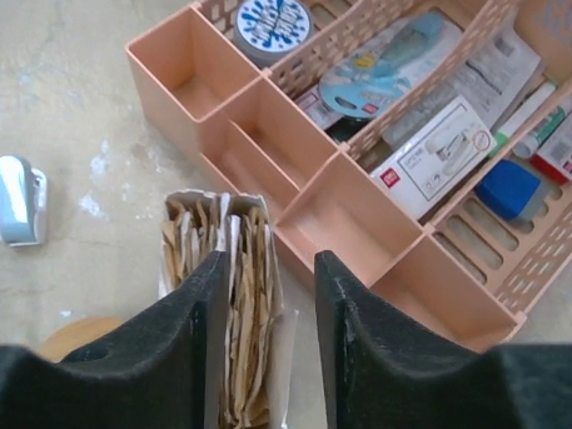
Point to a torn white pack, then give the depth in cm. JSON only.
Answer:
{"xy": [280, 389], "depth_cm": 25.0}

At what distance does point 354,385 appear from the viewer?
0.074 meters

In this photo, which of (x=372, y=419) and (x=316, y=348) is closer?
(x=372, y=419)

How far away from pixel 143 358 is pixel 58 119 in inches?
16.07

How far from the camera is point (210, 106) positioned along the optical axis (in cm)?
43.8

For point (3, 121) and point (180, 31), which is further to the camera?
point (3, 121)

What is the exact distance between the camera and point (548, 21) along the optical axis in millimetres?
442

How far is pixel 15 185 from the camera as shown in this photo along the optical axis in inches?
13.77

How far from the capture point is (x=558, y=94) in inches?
14.07

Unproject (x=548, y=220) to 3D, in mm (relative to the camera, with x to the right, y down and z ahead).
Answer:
(233, 6, 438)

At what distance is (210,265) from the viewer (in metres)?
0.127

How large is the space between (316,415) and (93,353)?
32.3 centimetres

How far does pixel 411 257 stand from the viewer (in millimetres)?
364

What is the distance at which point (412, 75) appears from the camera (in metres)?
0.438

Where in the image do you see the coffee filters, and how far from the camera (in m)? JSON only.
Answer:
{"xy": [242, 327], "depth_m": 0.263}

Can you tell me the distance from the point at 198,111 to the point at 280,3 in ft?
0.381

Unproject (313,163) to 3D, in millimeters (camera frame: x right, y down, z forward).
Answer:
(21, -40, 384)

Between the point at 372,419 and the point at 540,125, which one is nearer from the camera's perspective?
the point at 372,419

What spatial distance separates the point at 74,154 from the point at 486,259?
36.2cm
